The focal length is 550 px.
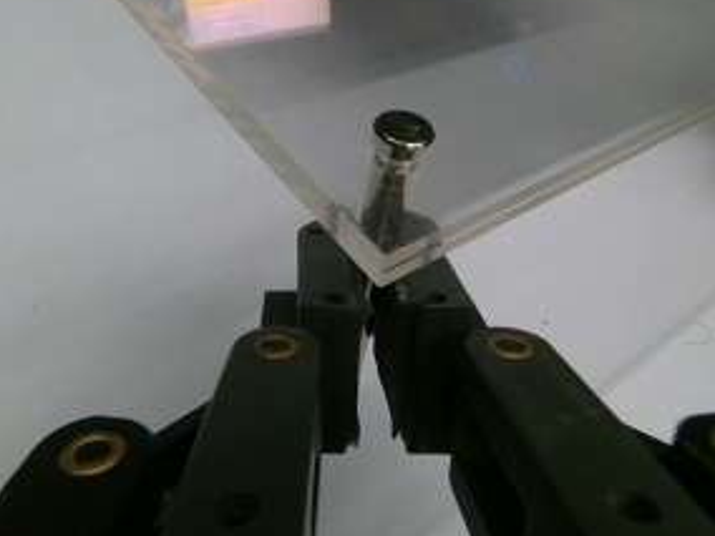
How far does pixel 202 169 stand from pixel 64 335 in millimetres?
60

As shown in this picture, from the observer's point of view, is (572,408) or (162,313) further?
(162,313)

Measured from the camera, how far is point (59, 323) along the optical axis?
0.402 feet

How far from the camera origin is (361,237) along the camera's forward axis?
0.283ft

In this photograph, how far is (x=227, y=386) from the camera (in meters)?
0.07

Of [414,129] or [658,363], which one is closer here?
[414,129]

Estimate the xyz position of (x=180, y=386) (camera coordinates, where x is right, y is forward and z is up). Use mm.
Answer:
(-41, 124, -27)

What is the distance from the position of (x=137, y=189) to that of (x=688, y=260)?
7.25 inches

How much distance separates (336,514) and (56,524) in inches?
3.17

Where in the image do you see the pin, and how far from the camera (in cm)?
(401,139), 8.4 cm

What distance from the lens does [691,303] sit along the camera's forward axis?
187mm

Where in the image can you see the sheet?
[547,101]

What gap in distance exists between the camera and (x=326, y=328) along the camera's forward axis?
81mm

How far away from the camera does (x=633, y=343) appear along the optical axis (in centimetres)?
17.0

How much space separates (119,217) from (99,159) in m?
0.02

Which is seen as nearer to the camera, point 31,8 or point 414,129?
point 414,129

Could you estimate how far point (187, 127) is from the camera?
0.531ft

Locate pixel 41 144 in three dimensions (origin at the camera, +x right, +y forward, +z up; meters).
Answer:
(-0.087, 0.144, 0.034)

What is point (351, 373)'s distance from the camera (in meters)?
0.08
